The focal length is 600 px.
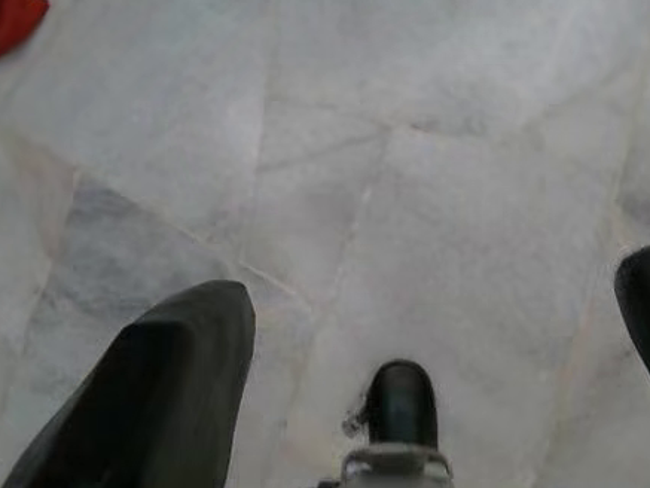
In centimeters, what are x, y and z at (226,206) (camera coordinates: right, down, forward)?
(-10.7, -4.1, 66.1)

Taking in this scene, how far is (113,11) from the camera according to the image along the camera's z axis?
0.679 m

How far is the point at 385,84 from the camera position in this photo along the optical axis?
63.6 centimetres

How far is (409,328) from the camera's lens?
63.3 centimetres

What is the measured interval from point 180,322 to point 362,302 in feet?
1.876

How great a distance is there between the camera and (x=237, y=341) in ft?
0.291

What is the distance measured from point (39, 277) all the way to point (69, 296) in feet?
0.138

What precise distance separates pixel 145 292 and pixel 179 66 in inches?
9.95

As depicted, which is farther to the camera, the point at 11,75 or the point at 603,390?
the point at 11,75

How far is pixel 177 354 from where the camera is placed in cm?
6.8

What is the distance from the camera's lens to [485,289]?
2.037ft

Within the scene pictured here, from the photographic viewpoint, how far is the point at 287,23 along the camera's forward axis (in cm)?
65.2

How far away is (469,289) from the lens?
624 millimetres

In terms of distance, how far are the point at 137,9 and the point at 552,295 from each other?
54.7cm

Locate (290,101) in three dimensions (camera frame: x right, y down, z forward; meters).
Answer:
(-0.037, -0.153, 0.651)

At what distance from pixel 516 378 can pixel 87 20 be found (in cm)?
61.3

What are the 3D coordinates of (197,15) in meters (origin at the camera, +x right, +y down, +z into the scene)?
(-0.140, -0.250, 0.666)

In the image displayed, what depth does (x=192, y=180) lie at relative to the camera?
2.186 feet

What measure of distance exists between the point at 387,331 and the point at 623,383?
9.90 inches
